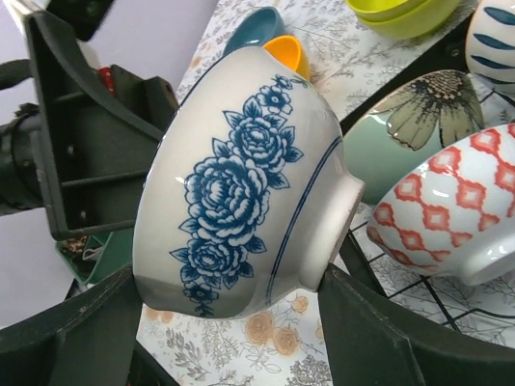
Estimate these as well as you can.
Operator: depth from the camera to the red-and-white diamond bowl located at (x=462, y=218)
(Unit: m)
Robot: Roughly 0.203 meters.
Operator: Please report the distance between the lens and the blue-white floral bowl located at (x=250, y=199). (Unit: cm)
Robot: Roughly 11.2 centimeters.
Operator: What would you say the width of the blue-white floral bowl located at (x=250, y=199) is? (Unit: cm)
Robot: Roughly 6.7 centimeters.
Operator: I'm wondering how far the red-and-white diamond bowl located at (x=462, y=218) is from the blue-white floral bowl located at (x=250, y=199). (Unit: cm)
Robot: Roughly 15.0 centimeters.
